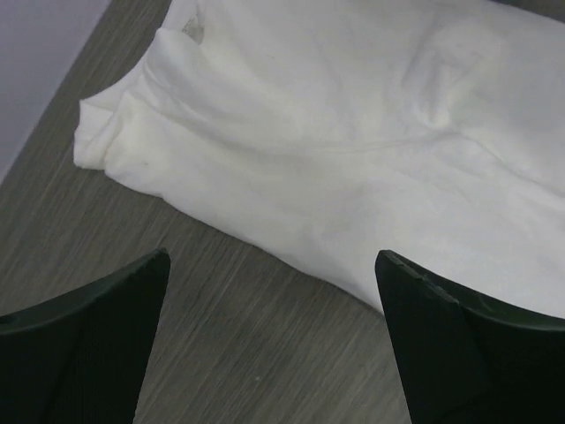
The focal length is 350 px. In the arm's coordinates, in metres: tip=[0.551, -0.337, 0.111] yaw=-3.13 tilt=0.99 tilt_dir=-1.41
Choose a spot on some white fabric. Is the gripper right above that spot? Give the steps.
White fabric: pixel (332, 132)
Going straight down, the gripper lands at: (300, 253)
Error right in the picture: about 0.021 m
Error up in the picture: about 0.073 m
Picture right, in the arm's axes = (cos(yaw), sin(yaw)) = (cos(-3.13), sin(-3.13)) = (-1.000, -0.012)
Picture up, in the arm's axes = (-sin(yaw), cos(yaw)) = (0.012, -1.000)
Move = error right * picture right + error up * picture up = 0.021 * (-1.000, -0.012) + 0.073 * (0.012, -1.000) = (-0.020, -0.073) m
New position = tip + move = (0.551, -0.337) + (-0.020, -0.073) = (0.531, -0.410) m
Length of the move = sqrt((-0.020)^2 + (-0.073)^2) = 0.076 m
Lined up (within 0.02 m)? 0.076 >= 0.02, so no
